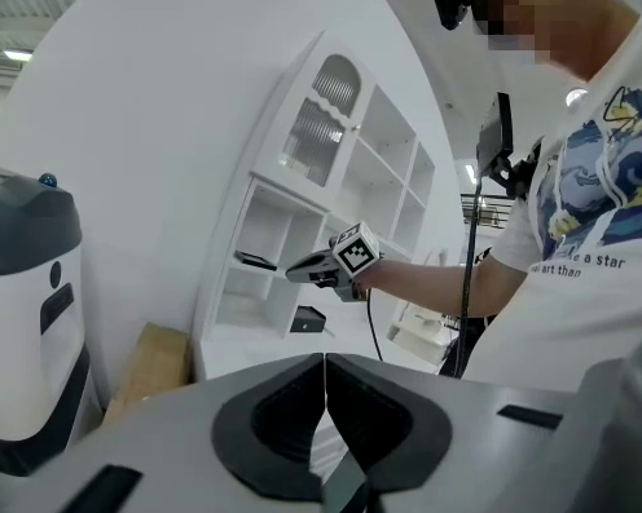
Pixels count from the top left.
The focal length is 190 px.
**Question:** What's farther from the viewpoint: point [272, 337] or point [458, 235]?
**Answer:** point [458, 235]

**Question:** Looking at this photo, what's the depth of point [206, 137]? (Unit: inches) Number only.
**Answer:** 22

**Question:** What is the distance between the camera and point [423, 185]? (Unit: inches) Number only.
**Answer:** 43

**Question:** how far away is point [240, 362] from the camera in this shot
(Unit: inches) Number only.
**Answer:** 18

**Question:** Give me the range from the camera to point [233, 288]. (Unit: inches) Number only.
**Answer:** 30

**Question:** Would you say point [311, 131] sits under 40in away from the camera? Return a boolean.
**Answer:** true

